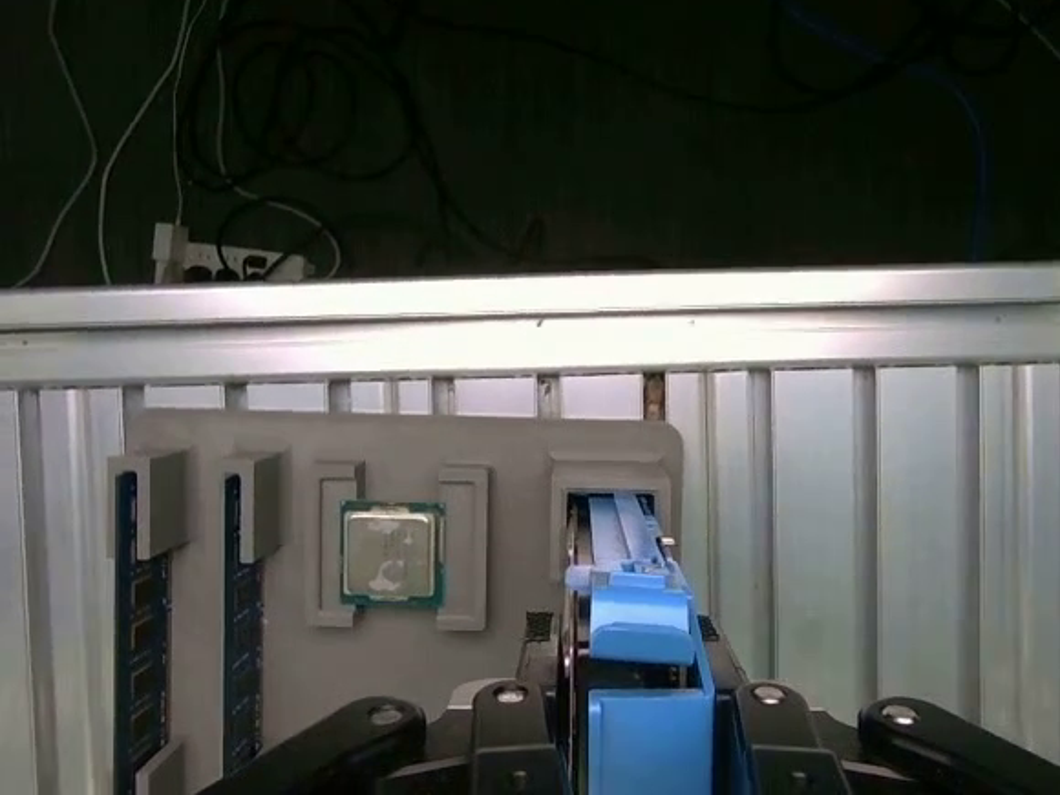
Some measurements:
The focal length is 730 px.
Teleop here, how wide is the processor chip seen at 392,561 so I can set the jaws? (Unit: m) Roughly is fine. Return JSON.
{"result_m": 0.03}
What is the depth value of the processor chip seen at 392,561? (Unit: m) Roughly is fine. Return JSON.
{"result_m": 0.26}
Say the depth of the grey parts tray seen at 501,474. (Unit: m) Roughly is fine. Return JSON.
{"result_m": 0.27}
